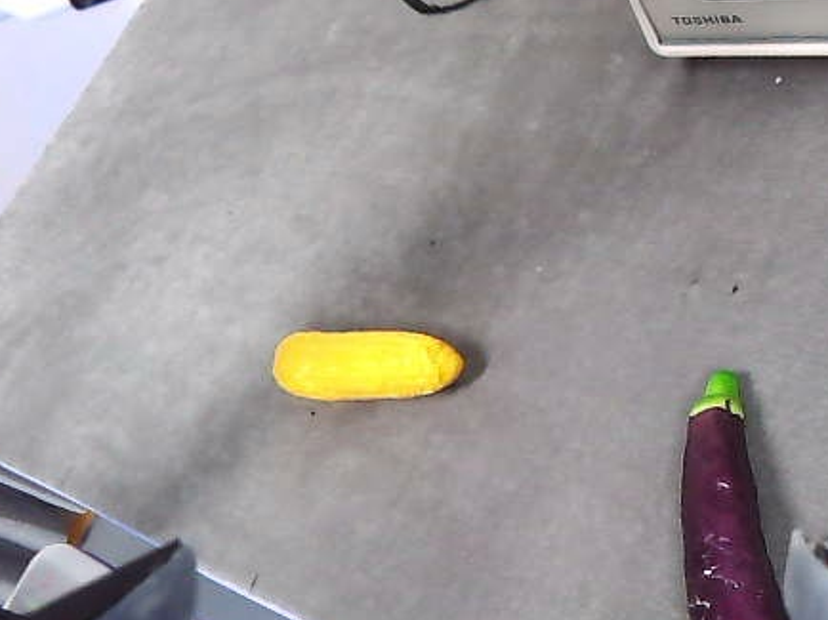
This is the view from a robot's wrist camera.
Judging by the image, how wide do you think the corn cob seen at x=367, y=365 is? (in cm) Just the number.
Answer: 4.1
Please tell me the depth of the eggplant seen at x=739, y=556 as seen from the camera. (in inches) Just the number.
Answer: 14.2
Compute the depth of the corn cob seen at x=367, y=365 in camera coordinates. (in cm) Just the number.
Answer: 50.1
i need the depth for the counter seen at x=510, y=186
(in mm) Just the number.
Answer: 563
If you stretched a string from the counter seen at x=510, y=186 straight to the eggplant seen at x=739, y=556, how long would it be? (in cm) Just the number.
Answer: 30.3
